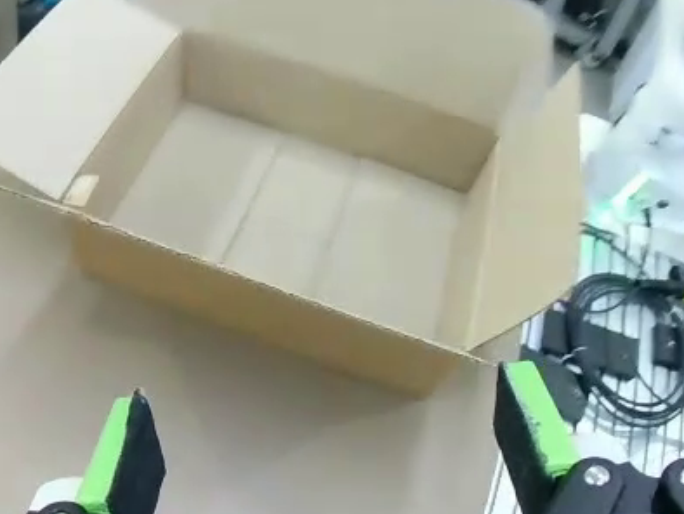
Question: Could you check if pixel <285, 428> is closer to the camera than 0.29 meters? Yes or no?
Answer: No

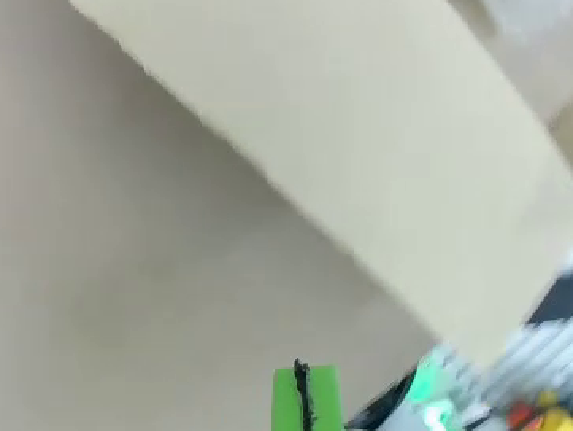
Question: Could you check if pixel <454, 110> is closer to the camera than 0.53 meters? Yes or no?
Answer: Yes

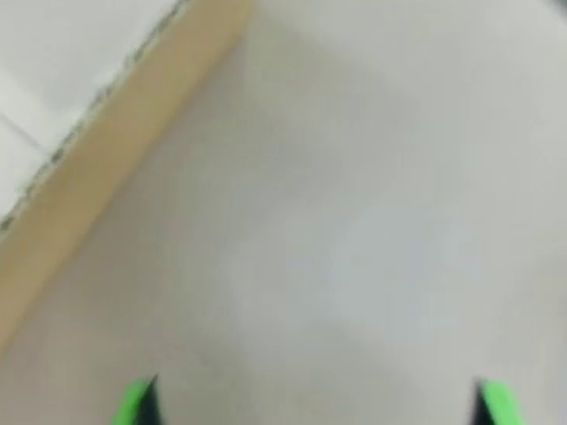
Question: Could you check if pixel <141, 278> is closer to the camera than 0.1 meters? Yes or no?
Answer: No

